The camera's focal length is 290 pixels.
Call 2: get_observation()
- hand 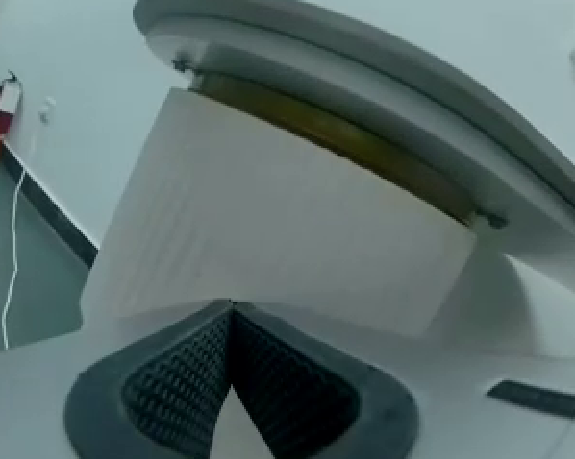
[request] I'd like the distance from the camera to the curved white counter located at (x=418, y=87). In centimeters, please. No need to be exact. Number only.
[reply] 13
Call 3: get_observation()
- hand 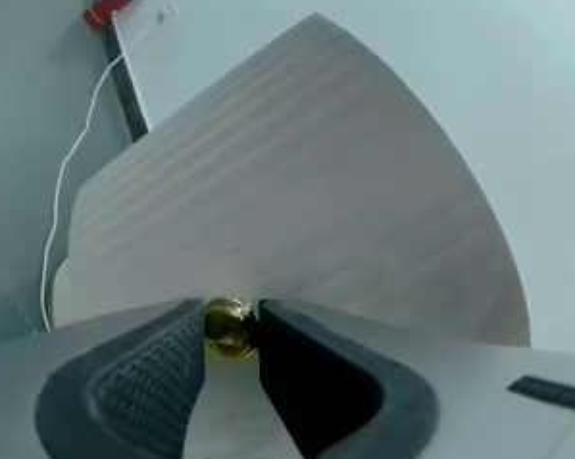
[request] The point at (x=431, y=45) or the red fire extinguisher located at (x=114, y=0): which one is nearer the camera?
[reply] point at (x=431, y=45)
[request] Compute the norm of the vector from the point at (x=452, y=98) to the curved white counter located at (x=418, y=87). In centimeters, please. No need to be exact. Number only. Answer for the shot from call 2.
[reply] 2
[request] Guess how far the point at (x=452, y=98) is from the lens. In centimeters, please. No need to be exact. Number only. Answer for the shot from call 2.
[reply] 12
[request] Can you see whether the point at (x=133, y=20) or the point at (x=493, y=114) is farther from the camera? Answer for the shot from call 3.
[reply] point at (x=133, y=20)
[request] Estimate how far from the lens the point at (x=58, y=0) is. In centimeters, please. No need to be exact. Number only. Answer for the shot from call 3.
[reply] 83
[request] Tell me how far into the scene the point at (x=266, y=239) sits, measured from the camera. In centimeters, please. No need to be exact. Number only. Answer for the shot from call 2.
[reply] 12
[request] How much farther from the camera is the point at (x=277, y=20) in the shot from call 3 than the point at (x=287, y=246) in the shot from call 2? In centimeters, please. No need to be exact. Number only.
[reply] 80
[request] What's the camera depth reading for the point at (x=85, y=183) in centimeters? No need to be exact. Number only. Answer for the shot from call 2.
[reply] 89
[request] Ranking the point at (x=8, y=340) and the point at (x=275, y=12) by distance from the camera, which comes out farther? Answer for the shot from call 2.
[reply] point at (x=8, y=340)
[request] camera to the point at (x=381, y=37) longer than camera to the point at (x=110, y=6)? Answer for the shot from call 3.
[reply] No.
